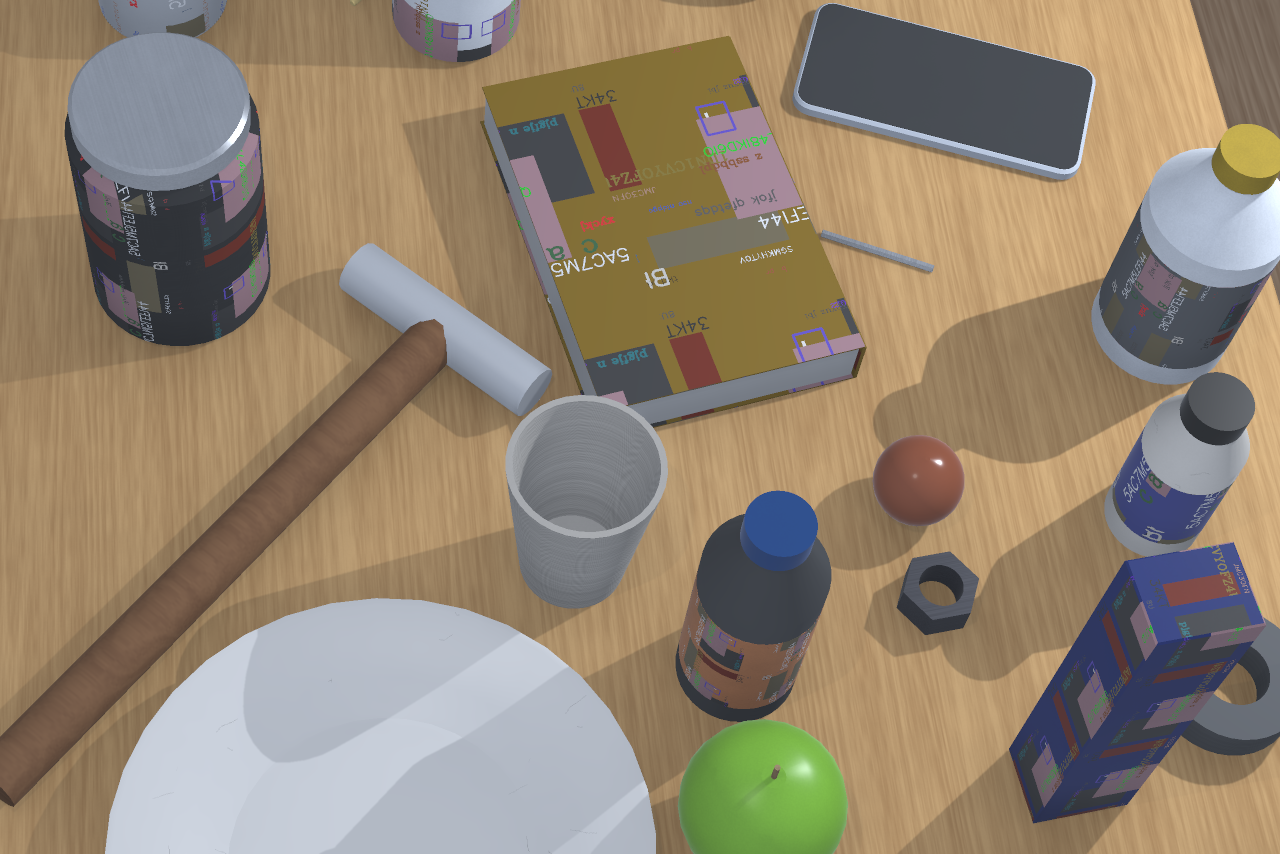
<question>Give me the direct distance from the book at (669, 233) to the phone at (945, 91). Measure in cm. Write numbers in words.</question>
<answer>nineteen centimetres</answer>
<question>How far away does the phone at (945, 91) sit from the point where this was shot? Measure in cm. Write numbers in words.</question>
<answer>one hundred twenty-three centimetres</answer>
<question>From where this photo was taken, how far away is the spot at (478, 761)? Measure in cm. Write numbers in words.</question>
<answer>one hundred two centimetres</answer>
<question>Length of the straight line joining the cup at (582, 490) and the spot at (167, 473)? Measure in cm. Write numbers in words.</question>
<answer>nineteen centimetres</answer>
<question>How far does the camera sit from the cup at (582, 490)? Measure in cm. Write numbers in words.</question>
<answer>one hundred seven centimetres</answer>
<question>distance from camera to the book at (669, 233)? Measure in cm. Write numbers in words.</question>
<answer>one hundred fourteen centimetres</answer>
